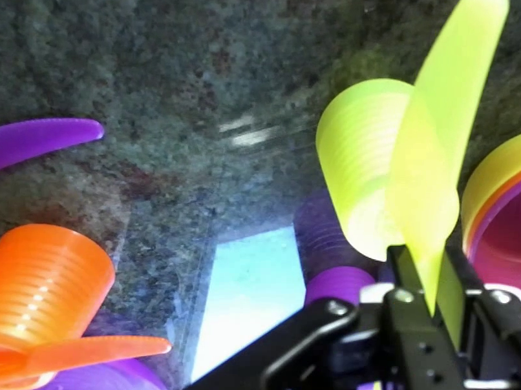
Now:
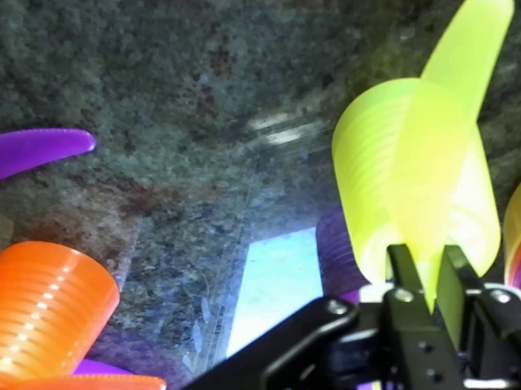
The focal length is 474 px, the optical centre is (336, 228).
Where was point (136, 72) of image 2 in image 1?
[146, 69]
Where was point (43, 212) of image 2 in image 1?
[48, 196]
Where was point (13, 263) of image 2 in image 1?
[19, 243]
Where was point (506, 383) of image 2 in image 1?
on the gripper
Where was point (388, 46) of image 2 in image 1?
[365, 52]
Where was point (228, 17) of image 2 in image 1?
[230, 23]
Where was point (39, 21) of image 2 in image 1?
[60, 22]
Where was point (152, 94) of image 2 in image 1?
[159, 89]
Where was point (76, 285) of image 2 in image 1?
[78, 263]
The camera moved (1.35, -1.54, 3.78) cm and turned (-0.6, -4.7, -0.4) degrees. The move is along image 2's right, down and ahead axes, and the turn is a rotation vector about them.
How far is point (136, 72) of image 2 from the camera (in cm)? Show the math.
Same point in image 1: (146, 69)
Lens distortion: small
With the camera's turn undone = (146, 69) rotated by (0.6, 4.7, 0.4) degrees = (190, 67)
Disparity in x = 190 − 136 = 54 px
Pixels from centre = 190 − 336 = -146 px
Depth = (focal length × move right − pixels from centre × move ahead) ÷ disparity = (474 × 1.35 − (-146) × 3.78) ÷ 54 = (639.9 − (-551.88)) ÷ 54 = 1191.78 ÷ 54 = 22.1 cm
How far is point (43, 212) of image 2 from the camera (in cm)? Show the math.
Same point in image 1: (48, 196)
Lens distortion: small
With the camera's turn undone = (48, 196) rotated by (0.6, 4.7, 0.4) degrees = (99, 191)
Disparity in x = 99 − 43 = 56 px
Pixels from centre = 99 − 336 = -237 px
Depth = (focal length × move right − pixels from centre × move ahead) ÷ disparity = (474 × 1.35 − (-237) × 3.78) ÷ 56 = (639.9 − (-895.86)) ÷ 56 = 1535.76 ÷ 56 = 27.4 cm
